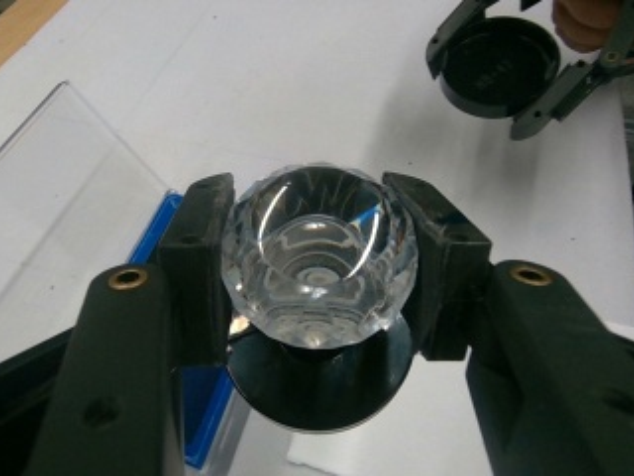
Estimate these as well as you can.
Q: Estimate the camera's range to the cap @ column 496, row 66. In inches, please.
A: approx. 8.4 in
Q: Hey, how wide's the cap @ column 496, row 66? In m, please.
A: approx. 0.055 m
